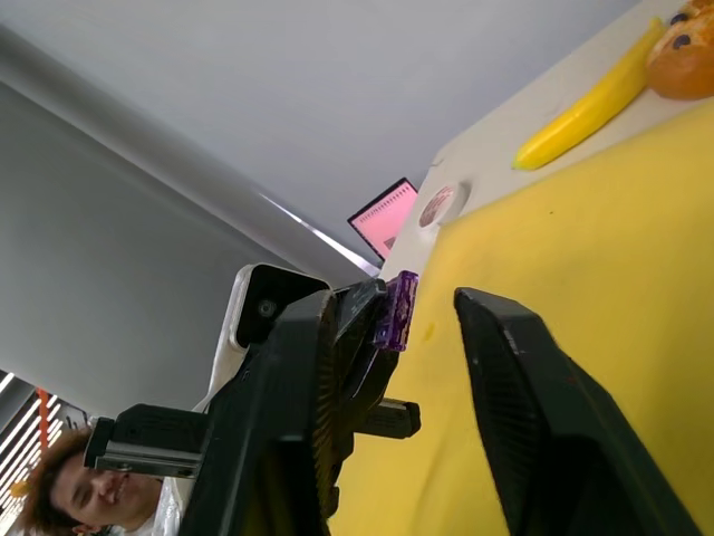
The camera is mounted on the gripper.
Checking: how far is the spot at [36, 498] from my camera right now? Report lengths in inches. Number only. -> 35.4
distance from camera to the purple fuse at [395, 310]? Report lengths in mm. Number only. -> 113
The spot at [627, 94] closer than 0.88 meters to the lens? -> Yes
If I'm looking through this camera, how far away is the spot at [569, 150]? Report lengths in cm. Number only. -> 48.9
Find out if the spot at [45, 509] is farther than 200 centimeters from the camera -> No
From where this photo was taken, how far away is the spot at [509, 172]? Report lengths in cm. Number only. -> 57.9
